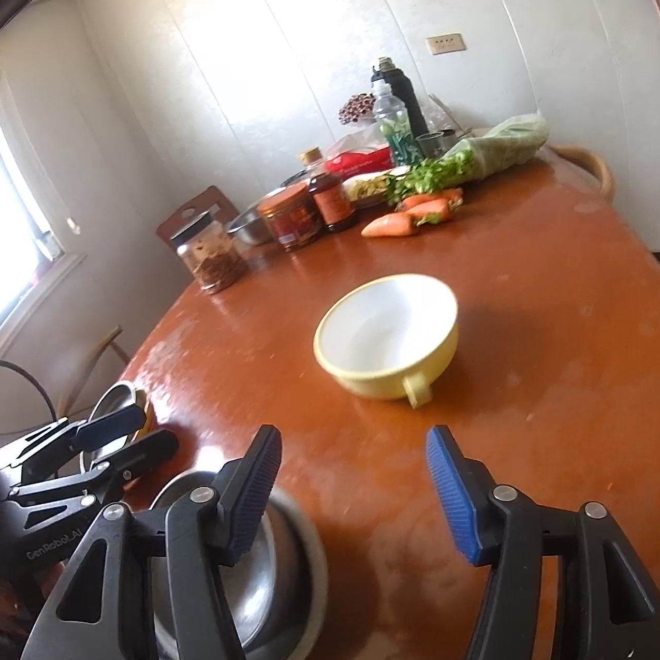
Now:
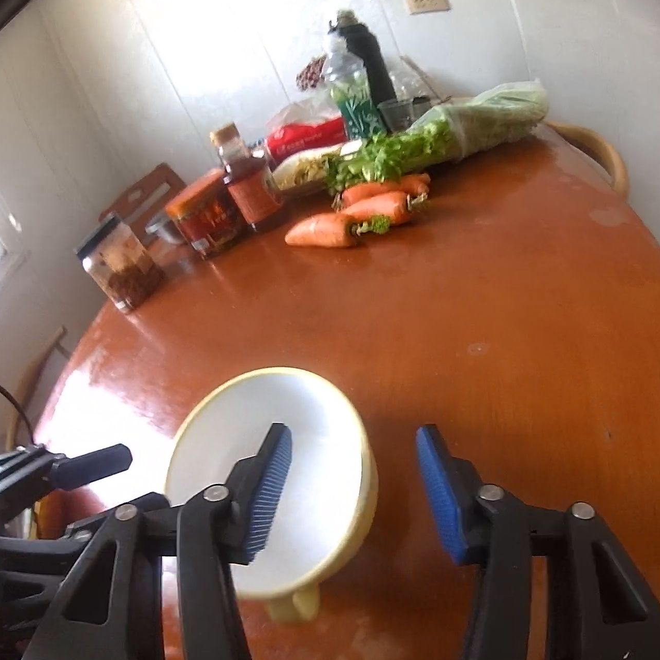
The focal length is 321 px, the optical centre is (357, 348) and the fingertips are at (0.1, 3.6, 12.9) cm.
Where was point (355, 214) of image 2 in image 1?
[415, 213]
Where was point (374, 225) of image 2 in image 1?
[430, 219]
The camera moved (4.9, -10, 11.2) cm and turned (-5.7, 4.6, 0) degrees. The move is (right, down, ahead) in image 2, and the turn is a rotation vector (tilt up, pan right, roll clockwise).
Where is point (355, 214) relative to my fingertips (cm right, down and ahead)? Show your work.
In image 1: (415, 213)
Lens distortion: too large to triangulate
Depth ≈ 28.0 cm
Right of the camera ≈ -0.2 cm
Down from the camera ≈ -12.4 cm
Offset = (right, down, depth) - fingertips = (-0.2, -12.4, 28.0) - (0.1, 3.6, 12.9) = (-0.3, -16.0, 15.1) cm
Would the fingertips close on that exact spot? no
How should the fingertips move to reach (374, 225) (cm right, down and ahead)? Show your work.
In image 1: (430, 219)
Lens distortion: too large to triangulate
Depth ≈ 25.8 cm
Right of the camera ≈ 1.5 cm
Down from the camera ≈ -10.4 cm
Offset = (right, down, depth) - fingertips = (1.5, -10.4, 25.8) - (0.1, 3.6, 12.9) = (1.4, -14.0, 12.9) cm
Would the fingertips close on that exact spot? no
